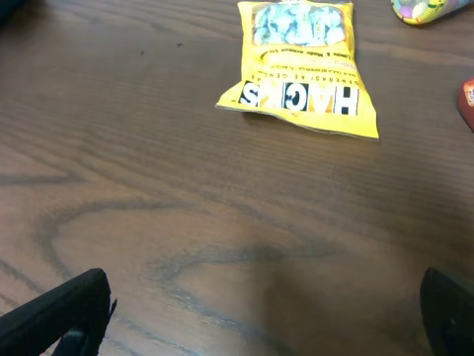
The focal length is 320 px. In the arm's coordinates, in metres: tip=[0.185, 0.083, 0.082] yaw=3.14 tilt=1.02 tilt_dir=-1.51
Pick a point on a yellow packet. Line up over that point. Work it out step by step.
Yellow packet: at (300, 85)
Going straight down, the gripper lands at: (279, 336)
Error right in the picture ≈ 0.022 m
Error up in the picture ≈ 0.157 m
Picture right, in the arm's axes = (cos(yaw), sin(yaw)) = (cos(3.14), sin(3.14)) = (-1.000, 0.002)
Picture up, in the arm's axes = (-sin(yaw), cos(yaw)) = (-0.002, -1.000)
Move = error right × picture right + error up × picture up = 0.022 × (-1.000, 0.002) + 0.157 × (-0.002, -1.000) = (-0.022, -0.157) m
New position = tip + move = (0.185, 0.083) + (-0.022, -0.157) = (0.163, -0.074) m
Length of the move = √((-0.022)² + (-0.157)²) = 0.159 m
Lined up before moving (within 0.02 m)? 0.159 ≥ 0.02, so no
